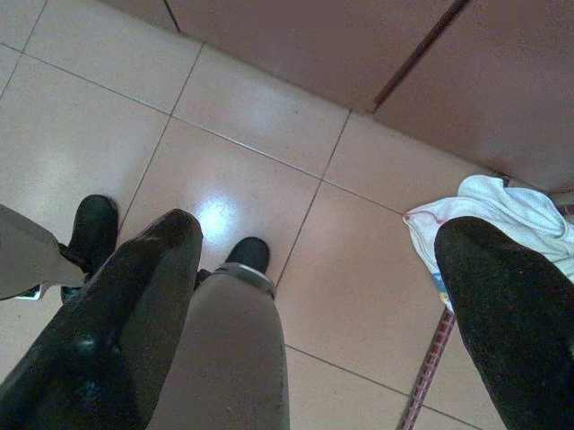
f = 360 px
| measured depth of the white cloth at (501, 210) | 62 centimeters |
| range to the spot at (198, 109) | 66 centimeters |
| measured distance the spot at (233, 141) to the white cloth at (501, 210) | 49 centimeters |
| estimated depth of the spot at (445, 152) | 66 centimeters |
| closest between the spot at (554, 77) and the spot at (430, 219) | The spot at (554, 77) |
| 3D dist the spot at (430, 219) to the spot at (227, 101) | 42 centimeters |
